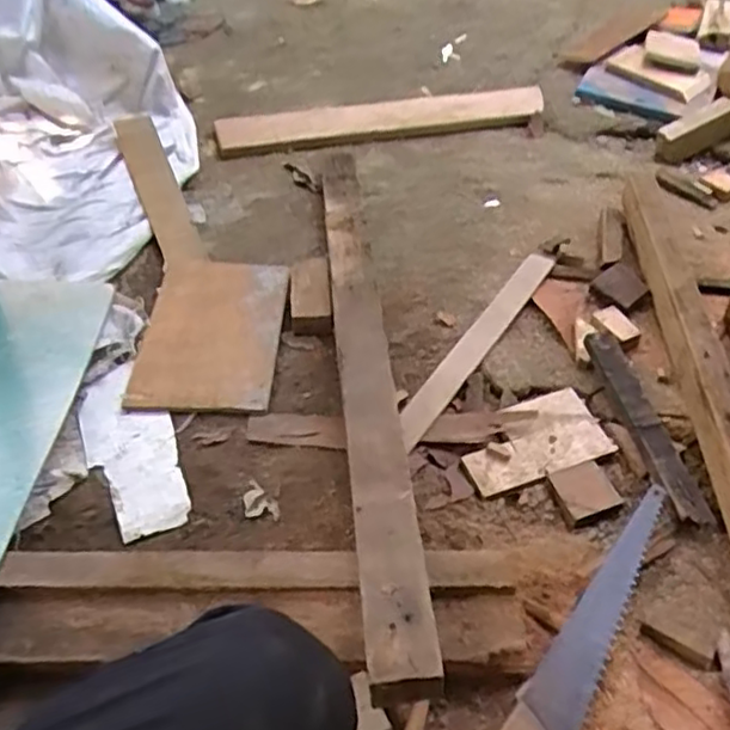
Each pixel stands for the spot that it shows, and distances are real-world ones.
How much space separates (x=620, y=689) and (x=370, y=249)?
654 mm

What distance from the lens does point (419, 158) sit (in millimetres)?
1369

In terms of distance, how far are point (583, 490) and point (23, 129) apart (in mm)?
1042

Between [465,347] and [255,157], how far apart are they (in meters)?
0.600

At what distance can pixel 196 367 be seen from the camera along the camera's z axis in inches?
37.56

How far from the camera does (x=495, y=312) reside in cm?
105.3

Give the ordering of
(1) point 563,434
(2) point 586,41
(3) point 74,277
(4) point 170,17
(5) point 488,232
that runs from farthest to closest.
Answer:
(4) point 170,17, (2) point 586,41, (5) point 488,232, (3) point 74,277, (1) point 563,434

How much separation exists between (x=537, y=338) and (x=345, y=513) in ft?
1.217

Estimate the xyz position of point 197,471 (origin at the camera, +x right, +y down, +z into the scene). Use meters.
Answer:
(-0.191, 0.122, 0.881)

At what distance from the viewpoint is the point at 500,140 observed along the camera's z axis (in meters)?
1.434

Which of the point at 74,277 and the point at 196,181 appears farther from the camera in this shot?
the point at 196,181

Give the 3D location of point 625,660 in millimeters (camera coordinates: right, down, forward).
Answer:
(239, 270, 708)

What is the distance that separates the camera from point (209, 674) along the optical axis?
439mm

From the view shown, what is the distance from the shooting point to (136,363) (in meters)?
0.966

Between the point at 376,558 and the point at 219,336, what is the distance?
1.378 feet

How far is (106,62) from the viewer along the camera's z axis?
52.03 inches

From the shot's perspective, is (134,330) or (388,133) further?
(388,133)

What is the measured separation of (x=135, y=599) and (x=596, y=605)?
0.434 m

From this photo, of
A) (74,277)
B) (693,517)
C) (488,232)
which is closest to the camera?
(693,517)

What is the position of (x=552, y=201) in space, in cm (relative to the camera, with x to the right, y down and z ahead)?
(31.2, -27.2, 126.8)

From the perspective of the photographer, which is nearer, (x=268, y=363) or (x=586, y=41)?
(x=268, y=363)

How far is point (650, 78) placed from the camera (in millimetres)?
1573

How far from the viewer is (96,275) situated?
1038mm
